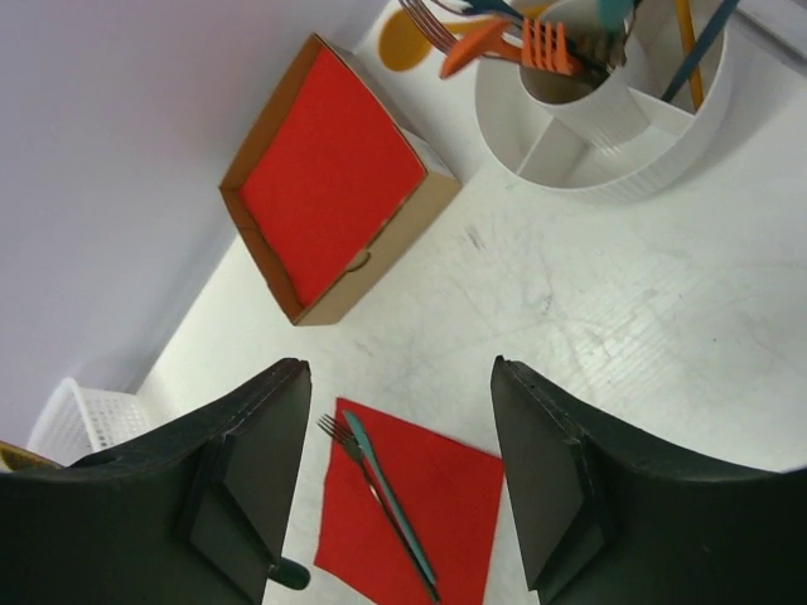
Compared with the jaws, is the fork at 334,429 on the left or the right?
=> left
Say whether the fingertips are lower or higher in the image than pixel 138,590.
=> higher
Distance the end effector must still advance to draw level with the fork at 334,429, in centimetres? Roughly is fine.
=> 16 centimetres
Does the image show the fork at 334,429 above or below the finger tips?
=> below
